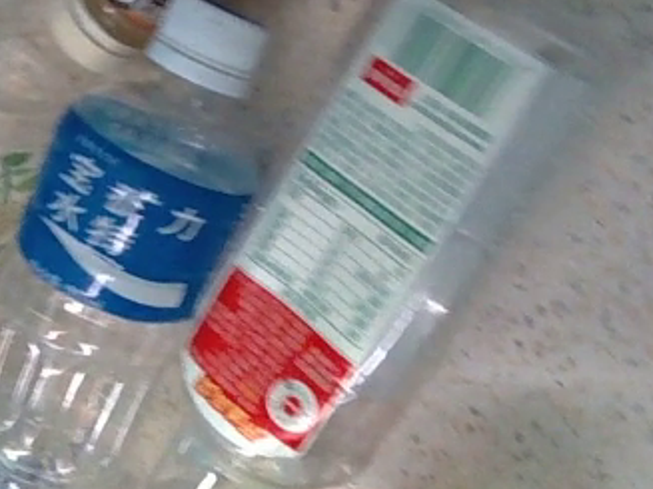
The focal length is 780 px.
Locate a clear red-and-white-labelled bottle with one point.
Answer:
(366, 226)

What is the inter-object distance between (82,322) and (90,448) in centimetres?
4.5

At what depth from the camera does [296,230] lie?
7.40 inches

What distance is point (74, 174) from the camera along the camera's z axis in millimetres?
206

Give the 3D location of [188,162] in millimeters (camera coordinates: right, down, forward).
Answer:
(-38, -22, 211)

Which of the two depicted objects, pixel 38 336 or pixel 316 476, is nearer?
pixel 316 476

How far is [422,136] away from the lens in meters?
0.17

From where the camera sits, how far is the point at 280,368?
193 mm

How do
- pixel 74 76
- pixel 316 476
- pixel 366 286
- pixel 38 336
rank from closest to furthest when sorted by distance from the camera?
1. pixel 366 286
2. pixel 316 476
3. pixel 38 336
4. pixel 74 76

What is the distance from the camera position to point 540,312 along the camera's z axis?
0.23 m

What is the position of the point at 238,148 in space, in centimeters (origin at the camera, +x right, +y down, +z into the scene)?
(-2.6, -2.8, 22.8)

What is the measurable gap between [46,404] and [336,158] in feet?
0.39

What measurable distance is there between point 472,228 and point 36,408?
5.49 inches

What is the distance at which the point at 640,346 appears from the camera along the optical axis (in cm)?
21.8

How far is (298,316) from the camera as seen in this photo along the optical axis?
0.627 ft

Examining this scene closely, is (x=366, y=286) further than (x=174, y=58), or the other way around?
(x=174, y=58)

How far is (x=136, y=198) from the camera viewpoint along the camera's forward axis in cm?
20.3

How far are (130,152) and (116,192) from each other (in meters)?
0.01
